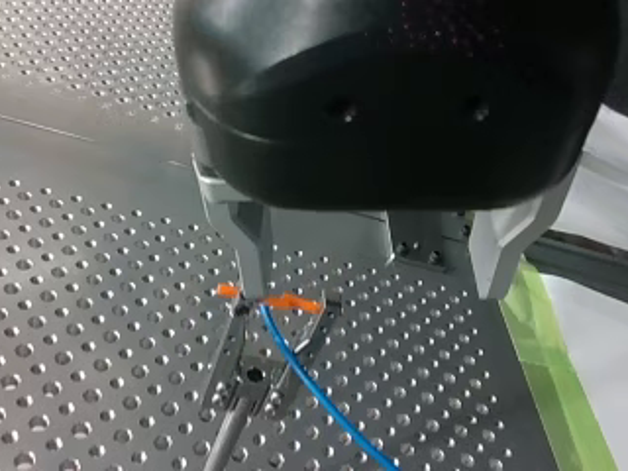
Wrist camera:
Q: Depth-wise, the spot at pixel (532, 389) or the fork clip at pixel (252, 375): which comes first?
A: the fork clip at pixel (252, 375)
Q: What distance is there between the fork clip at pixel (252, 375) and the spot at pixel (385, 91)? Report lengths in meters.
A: 0.152 m
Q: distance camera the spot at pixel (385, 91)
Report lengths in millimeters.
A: 75 mm
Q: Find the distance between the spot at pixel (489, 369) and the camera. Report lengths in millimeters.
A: 423 mm
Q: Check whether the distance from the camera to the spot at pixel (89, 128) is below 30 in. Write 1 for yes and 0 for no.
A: 1
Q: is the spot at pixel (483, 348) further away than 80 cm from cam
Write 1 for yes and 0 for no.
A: 0
